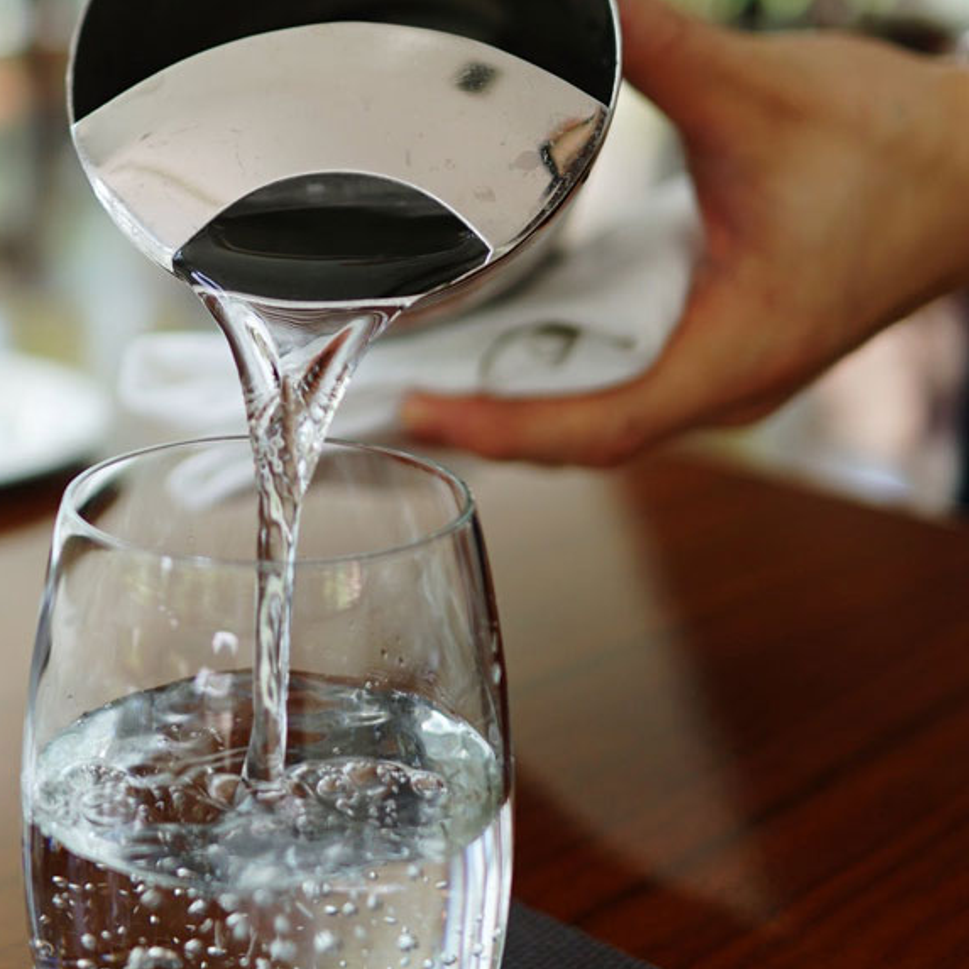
Prompt: which of the metal jug and the glass rim does the camera see from farther away
Response: The metal jug.

Prompt: From end to end, how long is the glass rim?
Response: 0.068 m.

